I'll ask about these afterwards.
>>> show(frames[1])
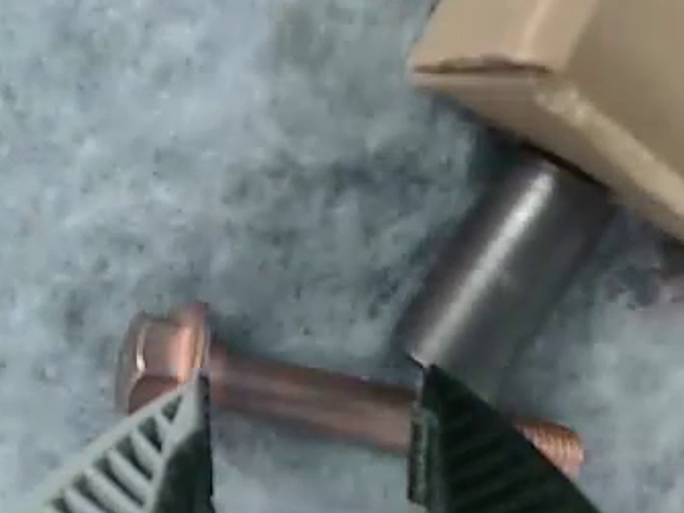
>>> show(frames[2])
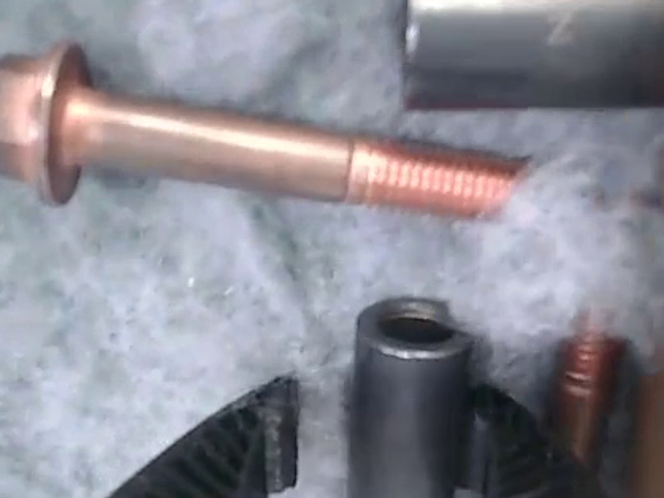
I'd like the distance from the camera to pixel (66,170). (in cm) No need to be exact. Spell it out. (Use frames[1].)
Thirteen centimetres.

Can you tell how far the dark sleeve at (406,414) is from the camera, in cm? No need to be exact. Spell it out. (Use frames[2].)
Eleven centimetres.

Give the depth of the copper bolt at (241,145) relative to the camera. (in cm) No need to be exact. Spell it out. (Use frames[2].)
Ten centimetres.

